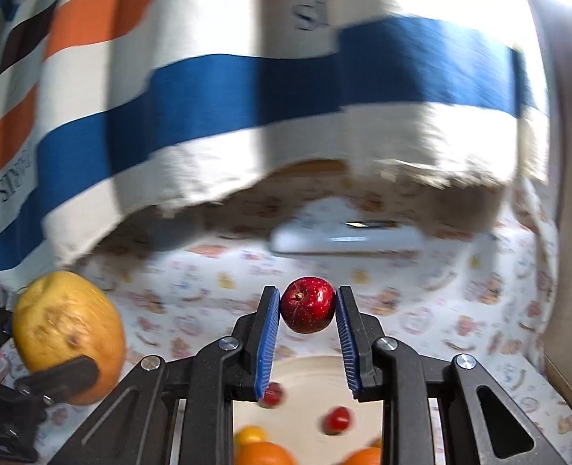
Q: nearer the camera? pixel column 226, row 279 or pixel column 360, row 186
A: pixel column 226, row 279
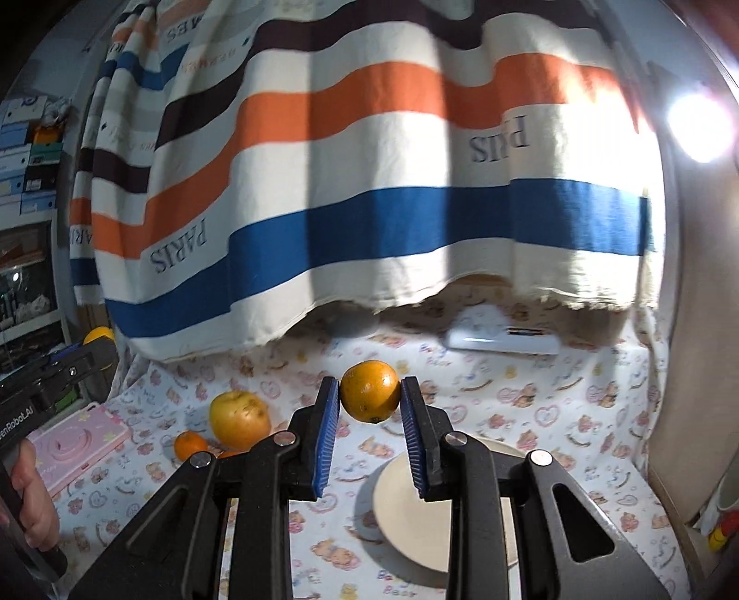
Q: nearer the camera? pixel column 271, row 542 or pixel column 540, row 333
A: pixel column 271, row 542
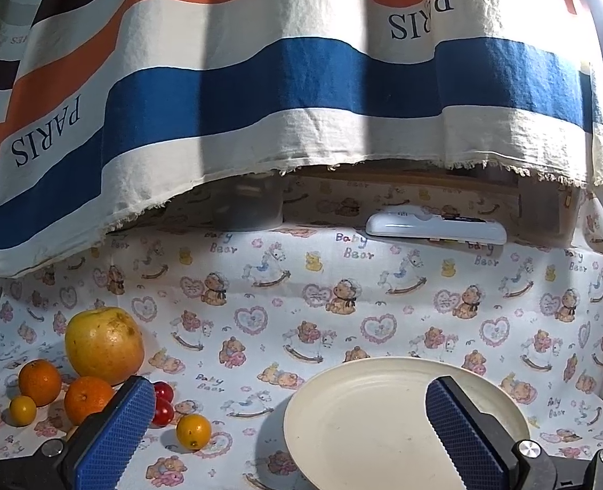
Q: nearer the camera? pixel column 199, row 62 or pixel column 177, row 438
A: pixel column 177, row 438
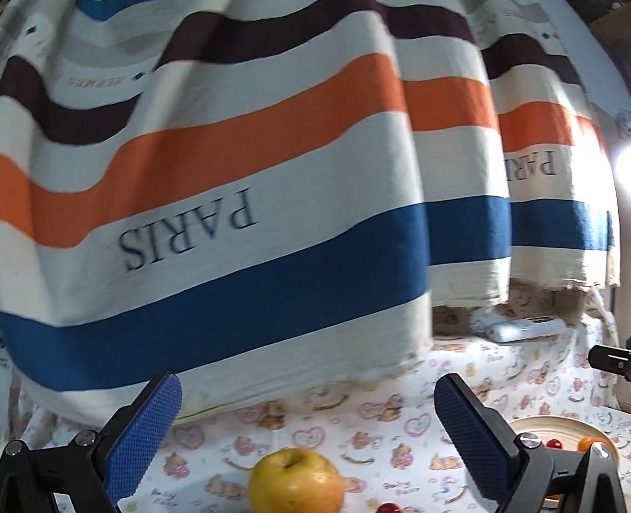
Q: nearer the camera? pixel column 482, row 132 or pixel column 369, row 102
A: pixel column 369, row 102
